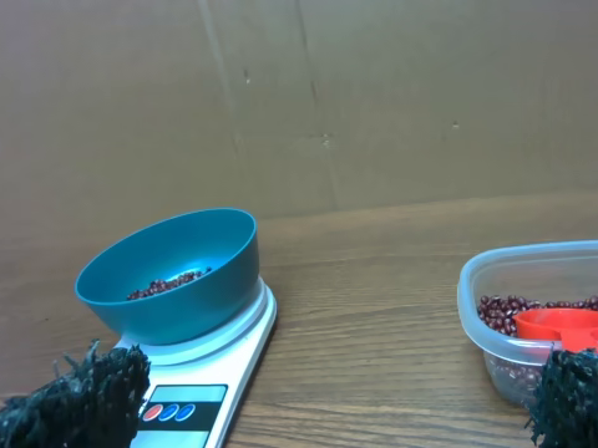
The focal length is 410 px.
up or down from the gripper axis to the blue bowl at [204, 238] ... Down
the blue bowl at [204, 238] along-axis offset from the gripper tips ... 34.1 cm
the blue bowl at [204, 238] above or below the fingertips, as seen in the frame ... Above
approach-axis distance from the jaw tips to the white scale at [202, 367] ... 19.0 cm
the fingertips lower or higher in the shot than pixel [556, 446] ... Higher
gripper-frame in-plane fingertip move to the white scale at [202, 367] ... Left by 12.5 cm and down by 18.6 cm
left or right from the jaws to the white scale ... Left
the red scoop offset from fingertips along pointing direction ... 12.8 cm
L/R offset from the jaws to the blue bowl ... Left by 16.5 cm
